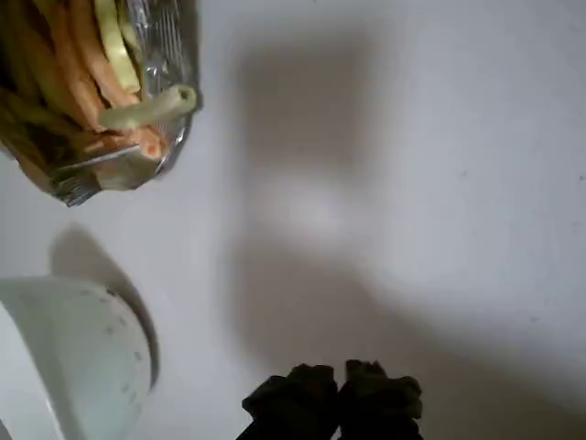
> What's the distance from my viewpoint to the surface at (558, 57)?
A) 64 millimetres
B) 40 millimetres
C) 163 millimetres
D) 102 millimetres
D
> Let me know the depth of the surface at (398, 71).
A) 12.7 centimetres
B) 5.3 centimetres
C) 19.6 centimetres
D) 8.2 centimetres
A
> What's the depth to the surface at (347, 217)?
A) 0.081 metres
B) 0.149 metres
B
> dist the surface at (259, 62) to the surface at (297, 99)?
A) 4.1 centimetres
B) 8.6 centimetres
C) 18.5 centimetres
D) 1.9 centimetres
D
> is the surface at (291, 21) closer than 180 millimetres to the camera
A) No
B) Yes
B
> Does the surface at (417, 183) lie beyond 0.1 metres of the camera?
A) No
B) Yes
B
